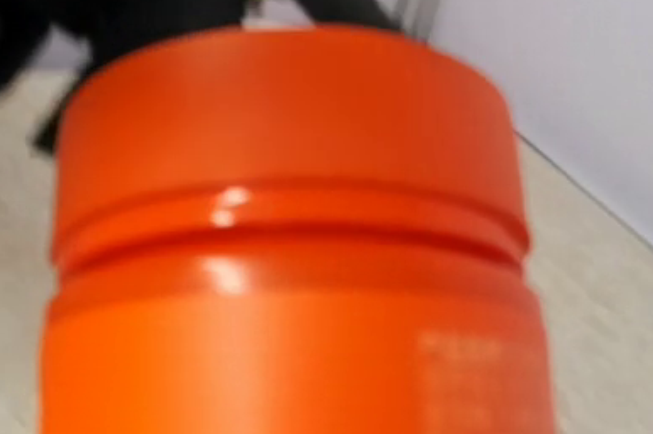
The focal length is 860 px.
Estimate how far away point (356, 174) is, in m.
0.067
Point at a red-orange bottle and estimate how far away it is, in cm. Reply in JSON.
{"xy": [293, 374], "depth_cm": 6.1}
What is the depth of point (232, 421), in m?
0.060
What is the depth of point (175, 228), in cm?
6.7
